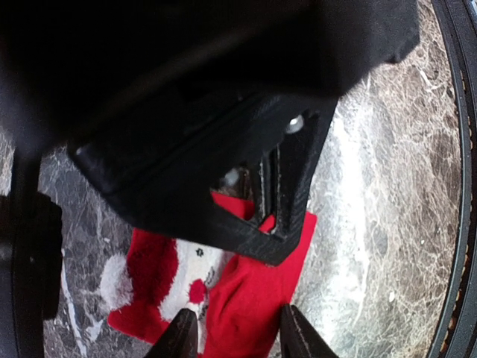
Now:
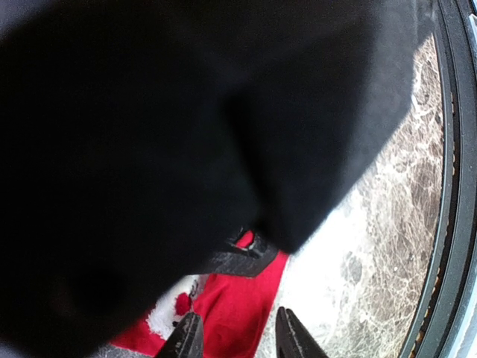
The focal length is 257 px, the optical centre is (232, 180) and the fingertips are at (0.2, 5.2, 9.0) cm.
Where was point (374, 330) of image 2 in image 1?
[404, 312]
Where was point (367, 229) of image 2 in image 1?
[390, 198]
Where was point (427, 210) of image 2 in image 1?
[449, 181]
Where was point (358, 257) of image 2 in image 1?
[383, 228]
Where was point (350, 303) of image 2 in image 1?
[378, 279]
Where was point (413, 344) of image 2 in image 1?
[446, 331]
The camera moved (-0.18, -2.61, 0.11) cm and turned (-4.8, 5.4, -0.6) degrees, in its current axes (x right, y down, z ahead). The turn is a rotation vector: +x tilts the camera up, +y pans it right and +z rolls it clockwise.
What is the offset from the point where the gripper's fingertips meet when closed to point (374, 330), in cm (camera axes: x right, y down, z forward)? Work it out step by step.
In image 1: (404, 312)
Lens distortion: too large to triangulate
Depth ≈ 11.9 cm
Right of the camera ≈ 8.5 cm
Down from the camera ≈ 9.0 cm
From the fingertips = (right, down, depth) - fingertips = (8.5, 9.0, 11.9) - (0.2, 5.2, 9.0) = (8.3, 3.8, 2.9) cm
Between the fingers? no
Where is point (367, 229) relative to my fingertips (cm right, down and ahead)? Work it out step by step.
In image 1: (390, 198)
Lens distortion: too large to triangulate
Depth ≈ 12.2 cm
Right of the camera ≈ 7.2 cm
Down from the camera ≈ 2.6 cm
From the fingertips = (right, down, depth) - fingertips = (7.2, 2.6, 12.2) - (0.2, 5.2, 9.0) = (7.0, -2.6, 3.2) cm
Between the fingers? no
